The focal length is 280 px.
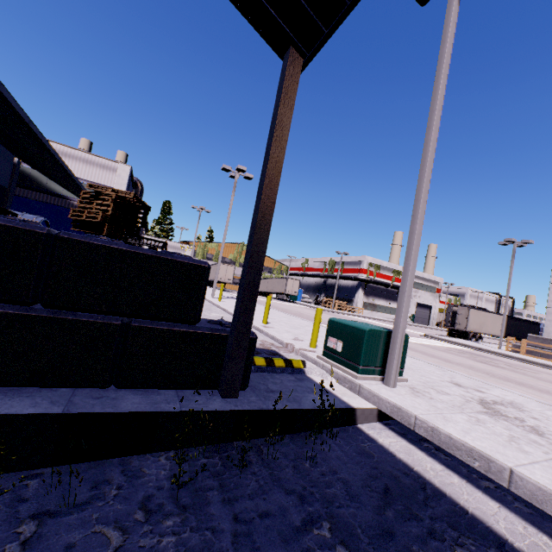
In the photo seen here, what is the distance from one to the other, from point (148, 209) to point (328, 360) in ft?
36.7

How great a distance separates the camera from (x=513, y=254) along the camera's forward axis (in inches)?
987

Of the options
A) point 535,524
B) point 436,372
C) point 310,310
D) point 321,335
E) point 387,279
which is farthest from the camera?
point 387,279

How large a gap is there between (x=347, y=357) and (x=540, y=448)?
3177 mm

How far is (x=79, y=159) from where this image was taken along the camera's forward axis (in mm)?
23484

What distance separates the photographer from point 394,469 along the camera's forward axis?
12.1 ft

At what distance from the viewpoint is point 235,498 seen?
286 centimetres

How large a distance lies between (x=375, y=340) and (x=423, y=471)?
2531mm

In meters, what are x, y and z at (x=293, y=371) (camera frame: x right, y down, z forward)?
(0.39, 2.10, 6.08)

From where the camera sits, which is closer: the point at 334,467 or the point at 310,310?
the point at 334,467

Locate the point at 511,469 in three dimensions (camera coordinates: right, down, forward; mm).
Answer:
(2711, 2233, 3184)

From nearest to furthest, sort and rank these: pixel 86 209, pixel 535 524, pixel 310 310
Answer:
pixel 535 524
pixel 86 209
pixel 310 310

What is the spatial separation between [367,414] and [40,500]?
14.7 feet

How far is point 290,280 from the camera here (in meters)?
47.7

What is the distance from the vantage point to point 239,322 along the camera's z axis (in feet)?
13.7

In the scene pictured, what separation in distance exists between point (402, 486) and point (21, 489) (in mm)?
4084

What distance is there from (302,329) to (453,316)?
30422 mm

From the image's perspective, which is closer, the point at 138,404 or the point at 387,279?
the point at 138,404

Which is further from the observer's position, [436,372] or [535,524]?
[436,372]

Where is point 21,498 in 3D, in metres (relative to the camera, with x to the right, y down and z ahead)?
(-2.34, 2.06, 2.55)

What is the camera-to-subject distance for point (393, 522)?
2.82 m

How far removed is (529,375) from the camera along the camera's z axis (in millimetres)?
13203

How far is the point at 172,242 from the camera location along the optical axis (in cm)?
3438
